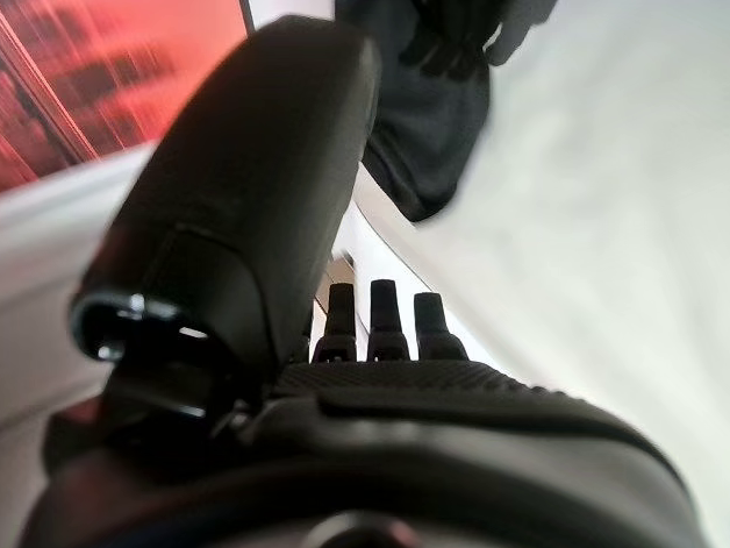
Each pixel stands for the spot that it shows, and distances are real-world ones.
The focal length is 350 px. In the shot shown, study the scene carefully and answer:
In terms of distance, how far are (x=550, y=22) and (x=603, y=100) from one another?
80mm

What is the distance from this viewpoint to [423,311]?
14.1 centimetres

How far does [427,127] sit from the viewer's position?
1.260 ft

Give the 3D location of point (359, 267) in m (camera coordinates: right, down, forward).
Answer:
(-0.013, -0.018, 0.866)

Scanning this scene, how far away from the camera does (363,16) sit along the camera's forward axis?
34.4cm

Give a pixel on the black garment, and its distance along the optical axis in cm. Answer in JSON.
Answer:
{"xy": [439, 100], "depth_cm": 36.2}

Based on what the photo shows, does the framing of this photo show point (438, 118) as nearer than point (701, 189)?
No

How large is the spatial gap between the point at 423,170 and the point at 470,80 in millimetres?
99

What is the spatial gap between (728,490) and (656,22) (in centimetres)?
38.7

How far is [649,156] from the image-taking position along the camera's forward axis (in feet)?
0.932

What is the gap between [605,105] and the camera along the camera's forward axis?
29.6 centimetres

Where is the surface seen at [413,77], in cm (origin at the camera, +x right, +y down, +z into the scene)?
(4.8, -19.8, 36.1)

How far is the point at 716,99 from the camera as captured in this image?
23.9cm

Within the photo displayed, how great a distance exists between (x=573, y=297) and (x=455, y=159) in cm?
19.0

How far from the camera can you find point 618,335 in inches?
14.11

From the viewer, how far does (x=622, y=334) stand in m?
0.355
